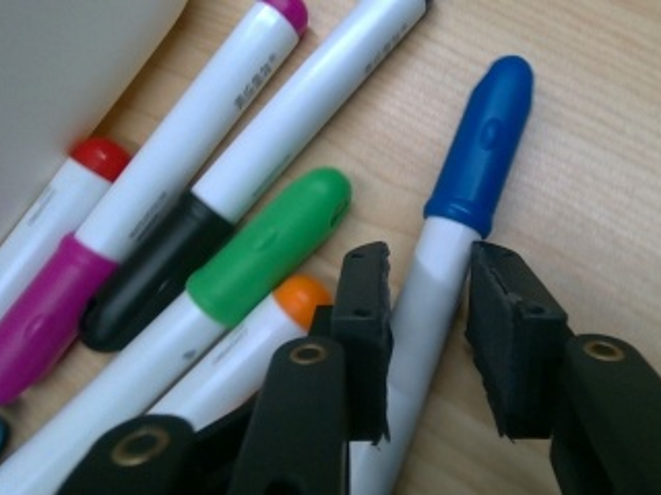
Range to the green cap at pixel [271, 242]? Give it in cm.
That's 10.8 cm.

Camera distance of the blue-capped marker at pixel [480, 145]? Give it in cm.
The depth is 11.1 cm.

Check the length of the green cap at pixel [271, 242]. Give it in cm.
4.6 cm end to end.

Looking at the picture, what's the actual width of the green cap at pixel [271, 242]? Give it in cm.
Roughly 1.6 cm.

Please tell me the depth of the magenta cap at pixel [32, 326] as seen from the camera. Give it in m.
0.110 m or so.

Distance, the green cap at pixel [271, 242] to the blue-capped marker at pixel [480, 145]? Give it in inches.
Somewhere around 2.2 in.

